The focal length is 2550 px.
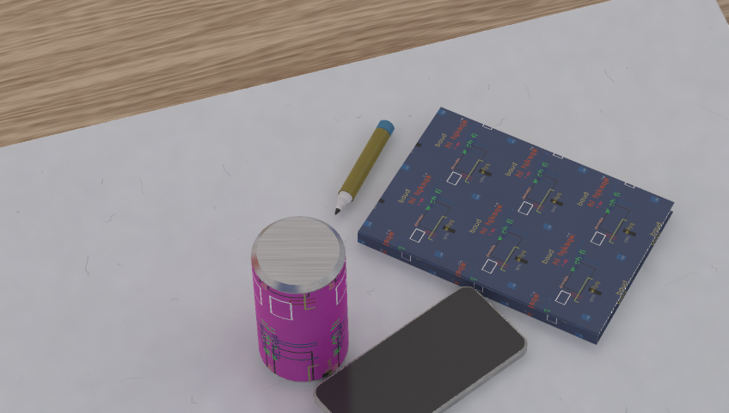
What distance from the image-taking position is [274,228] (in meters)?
1.78

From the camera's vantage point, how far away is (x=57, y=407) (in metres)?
1.84

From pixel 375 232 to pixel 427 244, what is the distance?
0.04 m

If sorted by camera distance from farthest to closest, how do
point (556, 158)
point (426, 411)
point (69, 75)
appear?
point (69, 75)
point (556, 158)
point (426, 411)

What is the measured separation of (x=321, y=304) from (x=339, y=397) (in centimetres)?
9.3

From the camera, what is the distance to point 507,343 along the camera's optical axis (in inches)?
73.27

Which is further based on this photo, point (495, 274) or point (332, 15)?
point (332, 15)

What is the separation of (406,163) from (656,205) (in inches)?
7.62

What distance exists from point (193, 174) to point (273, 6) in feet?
3.83

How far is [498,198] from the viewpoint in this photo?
76.14 inches

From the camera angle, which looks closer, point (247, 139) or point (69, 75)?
point (247, 139)

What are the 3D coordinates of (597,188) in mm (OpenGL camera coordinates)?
(177, 13, -1938)

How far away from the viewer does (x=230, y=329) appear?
188.2 cm

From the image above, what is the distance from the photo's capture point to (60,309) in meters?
1.90

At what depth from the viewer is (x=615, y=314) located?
6.184ft

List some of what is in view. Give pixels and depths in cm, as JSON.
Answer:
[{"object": "phone", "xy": [427, 360], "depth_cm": 185.3}, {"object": "can", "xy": [301, 298], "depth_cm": 176.2}]

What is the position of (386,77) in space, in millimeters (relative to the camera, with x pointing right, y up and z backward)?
(17, 103, -2023)

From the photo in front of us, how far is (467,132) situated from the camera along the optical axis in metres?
1.97
